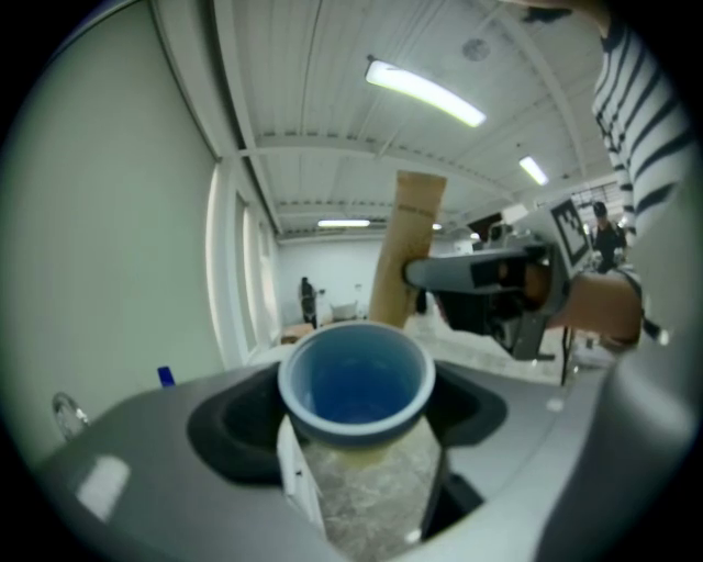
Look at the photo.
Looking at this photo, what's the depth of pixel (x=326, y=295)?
About 468 cm.
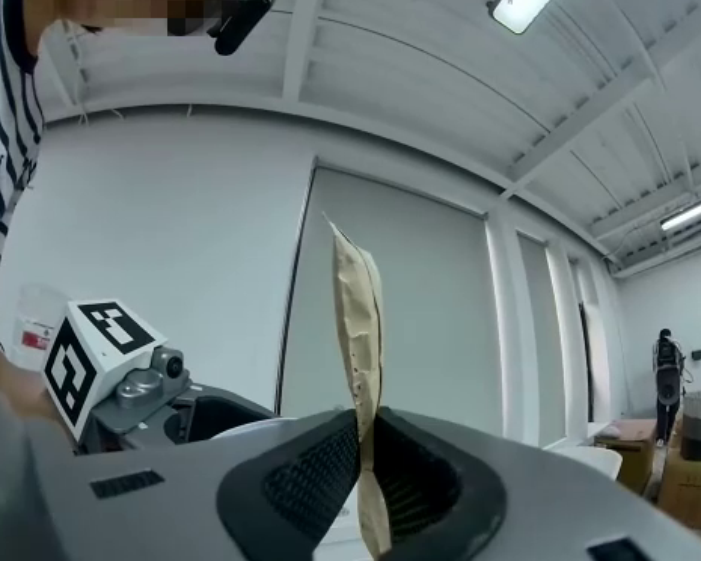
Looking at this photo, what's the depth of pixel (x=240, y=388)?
About 85 cm.
